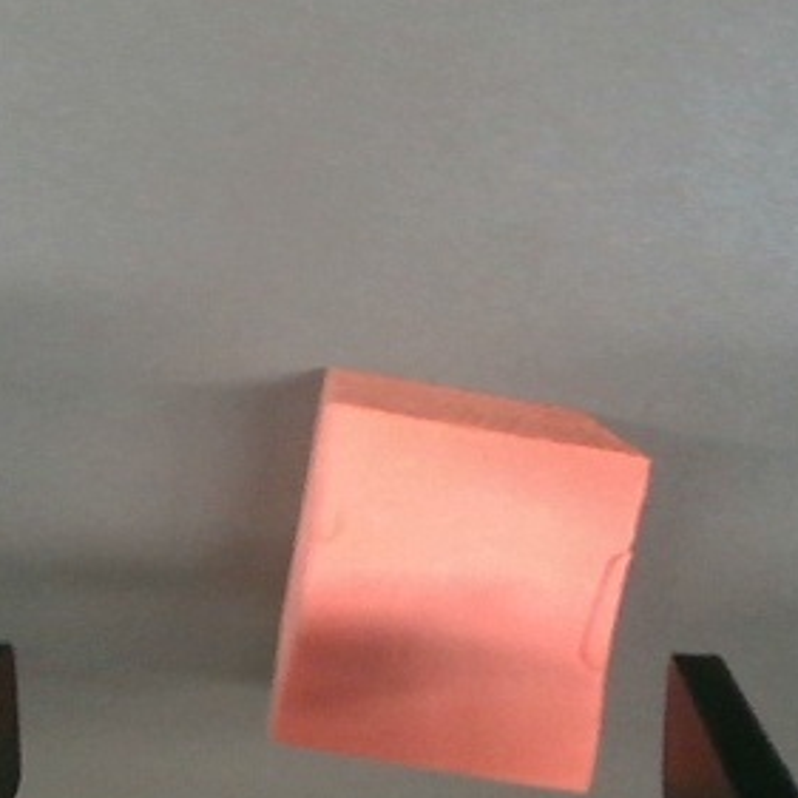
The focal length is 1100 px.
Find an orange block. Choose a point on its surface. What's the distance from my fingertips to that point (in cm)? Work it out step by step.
Where the fingertips would meet: at (343, 715), depth ≈ 16.4 cm
Orange block: at (469, 521), depth ≈ 19.0 cm
Forward = object depth - fingertip depth = 19.0 - 16.4 = 2.6 cm
Right of the fingertips ≈ 2.0 cm
Down from the fingertips ≈ -2.4 cm
Distance = sqrt(forward^2 + right^2 + down^2) = sqrt(2.6^2 + 2.0^2 + (-2.4)^2) = 4.1 cm
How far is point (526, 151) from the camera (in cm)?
24.8
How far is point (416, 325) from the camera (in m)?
0.248
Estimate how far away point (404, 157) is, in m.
0.246
